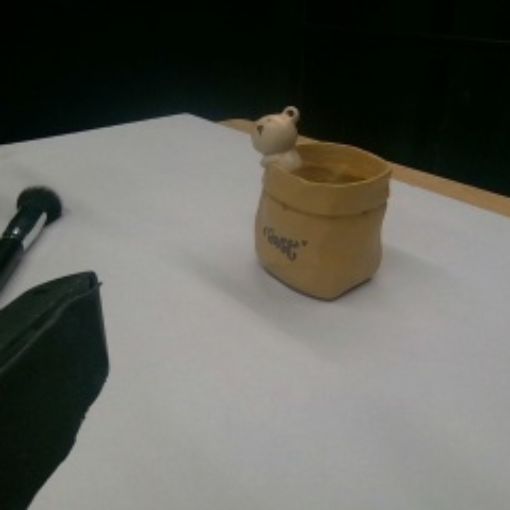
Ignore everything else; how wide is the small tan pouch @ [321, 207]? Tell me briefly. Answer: Roughly 3.0 in.
